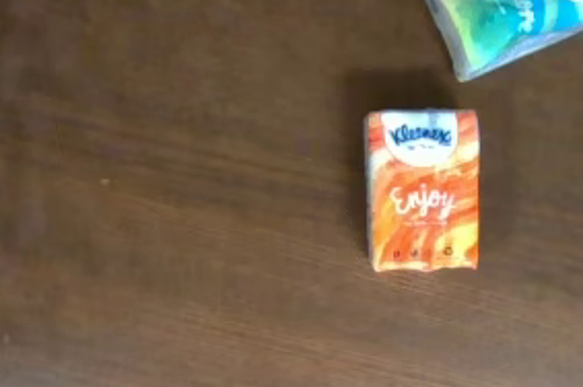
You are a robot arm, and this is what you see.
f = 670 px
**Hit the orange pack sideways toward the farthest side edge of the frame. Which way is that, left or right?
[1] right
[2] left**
[2]

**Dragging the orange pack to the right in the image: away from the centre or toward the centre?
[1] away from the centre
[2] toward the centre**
[1]

